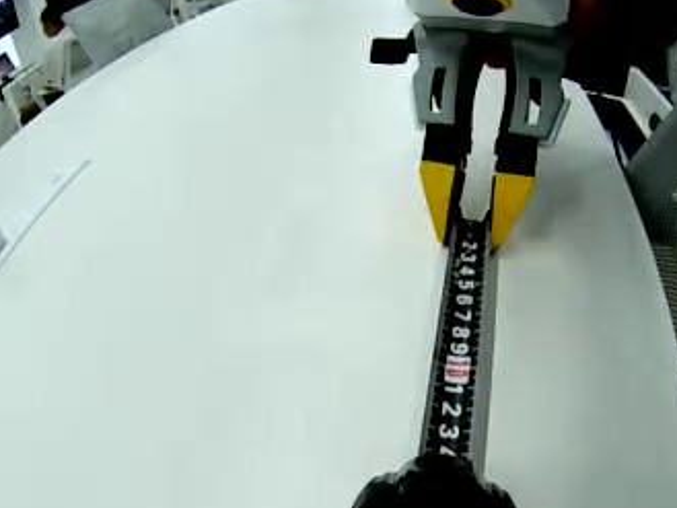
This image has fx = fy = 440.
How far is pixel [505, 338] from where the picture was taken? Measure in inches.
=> Estimated at 7.8in.
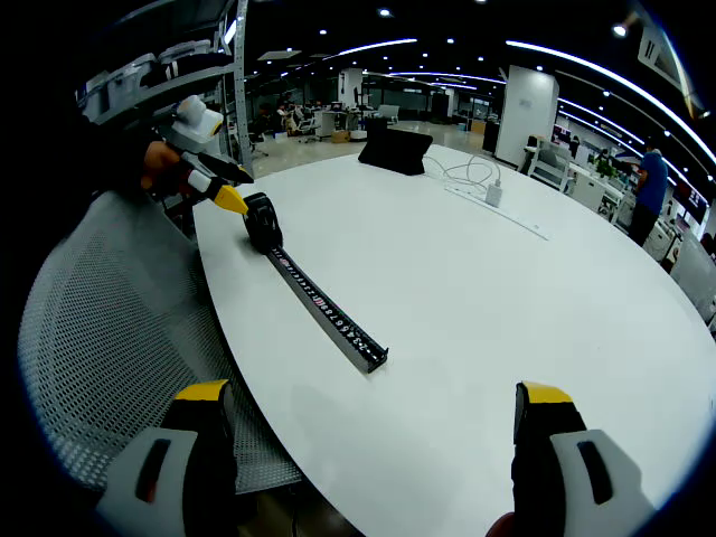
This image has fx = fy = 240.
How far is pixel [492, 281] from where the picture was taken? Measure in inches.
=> Estimated at 12.9in.
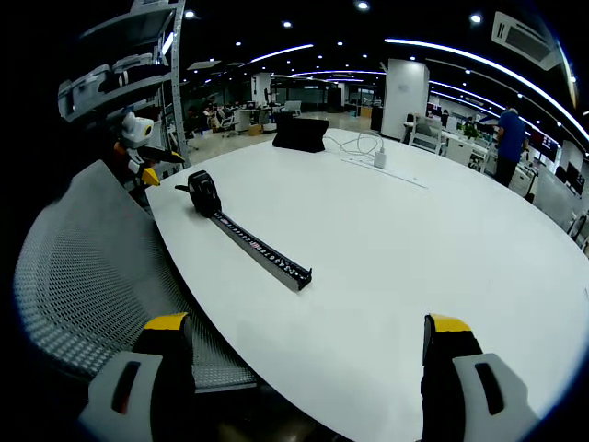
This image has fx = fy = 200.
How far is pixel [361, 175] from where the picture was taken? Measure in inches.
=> Estimated at 21.4in.
